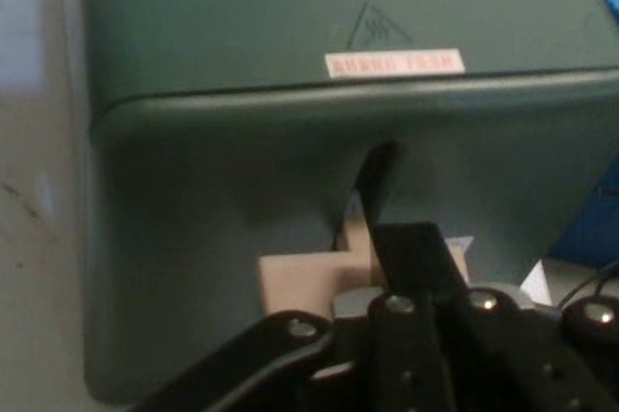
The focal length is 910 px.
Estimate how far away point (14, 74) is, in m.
0.36
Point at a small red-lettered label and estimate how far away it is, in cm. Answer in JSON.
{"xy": [393, 64], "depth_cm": 18.0}
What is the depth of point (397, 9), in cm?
19.0
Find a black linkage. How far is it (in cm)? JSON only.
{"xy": [412, 368], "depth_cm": 11.7}
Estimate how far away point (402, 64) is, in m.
0.18
